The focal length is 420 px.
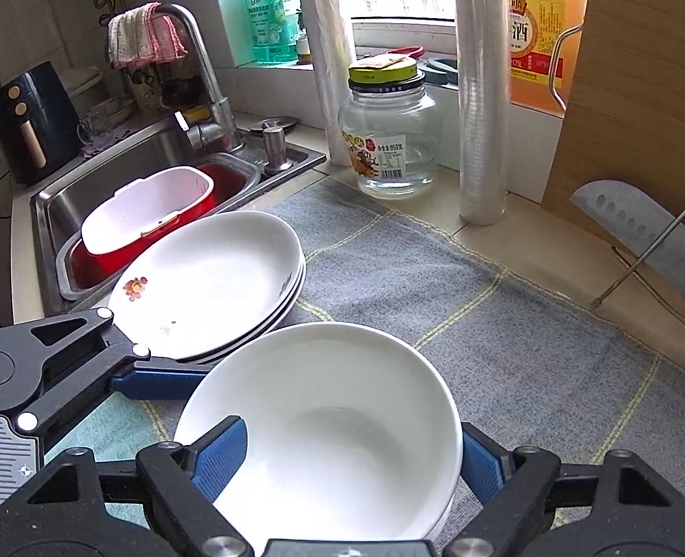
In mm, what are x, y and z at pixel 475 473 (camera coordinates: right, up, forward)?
(38, -54, 105)

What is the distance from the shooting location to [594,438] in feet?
0.731

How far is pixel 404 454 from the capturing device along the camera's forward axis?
141mm

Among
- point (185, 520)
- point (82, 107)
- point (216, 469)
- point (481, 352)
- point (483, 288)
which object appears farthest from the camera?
point (82, 107)

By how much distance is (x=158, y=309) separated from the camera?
0.365 m

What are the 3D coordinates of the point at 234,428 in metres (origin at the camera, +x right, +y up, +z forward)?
(-0.033, -0.044, 0.118)

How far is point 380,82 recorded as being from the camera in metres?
0.391

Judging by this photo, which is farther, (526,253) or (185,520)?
(526,253)

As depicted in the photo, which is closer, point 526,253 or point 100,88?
point 526,253

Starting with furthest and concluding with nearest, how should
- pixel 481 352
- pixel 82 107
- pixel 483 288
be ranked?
pixel 82 107
pixel 483 288
pixel 481 352

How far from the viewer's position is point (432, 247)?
0.378m

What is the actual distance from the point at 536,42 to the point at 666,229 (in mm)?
219

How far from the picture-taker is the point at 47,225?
684 millimetres

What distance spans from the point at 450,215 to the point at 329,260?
0.456ft

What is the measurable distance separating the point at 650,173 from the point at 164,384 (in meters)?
0.332

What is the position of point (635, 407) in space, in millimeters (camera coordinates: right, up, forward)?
(205, -84, 231)

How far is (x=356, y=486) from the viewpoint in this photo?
144 mm

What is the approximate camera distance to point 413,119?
406mm

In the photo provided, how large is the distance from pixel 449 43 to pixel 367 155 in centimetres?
25.3

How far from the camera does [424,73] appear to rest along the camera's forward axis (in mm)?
445

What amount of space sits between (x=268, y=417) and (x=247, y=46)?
0.790m

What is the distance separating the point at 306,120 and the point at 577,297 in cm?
53.6

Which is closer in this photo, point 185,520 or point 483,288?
point 185,520
